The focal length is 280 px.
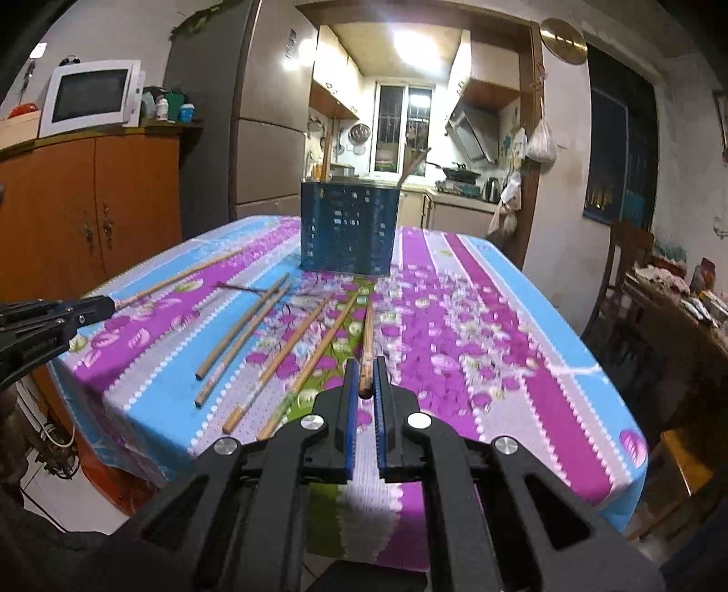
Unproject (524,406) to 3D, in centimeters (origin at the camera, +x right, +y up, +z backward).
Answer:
(13.8, -9.2, -20.3)

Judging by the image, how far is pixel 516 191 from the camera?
4.561 feet

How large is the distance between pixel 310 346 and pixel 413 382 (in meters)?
0.105

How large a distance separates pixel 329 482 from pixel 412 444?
2.7 centimetres

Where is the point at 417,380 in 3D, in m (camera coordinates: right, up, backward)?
(0.044, -0.069, -0.233)

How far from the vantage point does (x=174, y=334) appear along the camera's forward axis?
25.5 cm

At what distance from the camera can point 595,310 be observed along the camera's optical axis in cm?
144.7

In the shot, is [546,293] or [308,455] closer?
[308,455]

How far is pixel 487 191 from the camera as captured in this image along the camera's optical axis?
6.091 feet

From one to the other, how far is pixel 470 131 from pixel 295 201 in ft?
6.056

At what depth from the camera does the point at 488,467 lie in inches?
2.49

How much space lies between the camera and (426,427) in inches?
2.99

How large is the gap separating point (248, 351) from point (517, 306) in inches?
14.75

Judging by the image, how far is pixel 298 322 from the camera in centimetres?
30.2

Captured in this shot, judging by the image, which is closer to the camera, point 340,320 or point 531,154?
point 340,320

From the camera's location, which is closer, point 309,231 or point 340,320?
point 340,320

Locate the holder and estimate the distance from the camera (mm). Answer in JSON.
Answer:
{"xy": [348, 228], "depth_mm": 401}

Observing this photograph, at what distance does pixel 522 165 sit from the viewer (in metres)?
1.321
